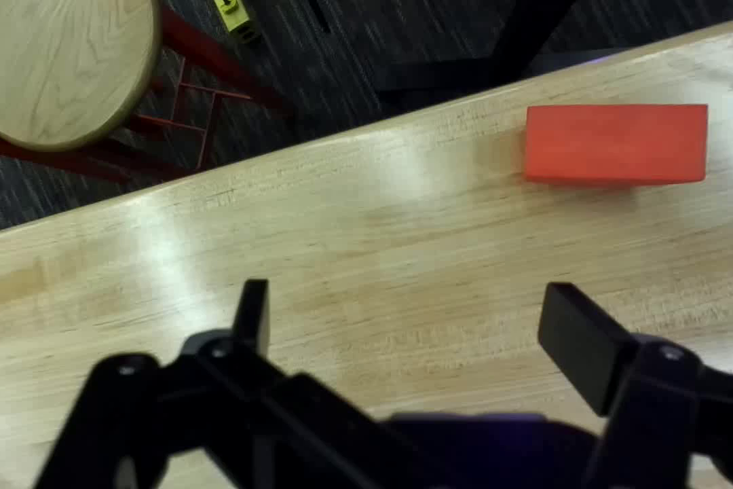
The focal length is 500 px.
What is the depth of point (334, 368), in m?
0.323
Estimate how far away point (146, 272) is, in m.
0.349
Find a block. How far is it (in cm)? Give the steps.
Pixel: (596, 145)
Endpoints: (615, 104), (615, 185)
Size in pixels = 185 - 104 = 81 px
Actual size ≈ 4.0 cm
Distance from the camera = focal length · actual size / size in pixels = 500 · 4.0 / 81 = 24.7 cm
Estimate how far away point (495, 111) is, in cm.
29.8
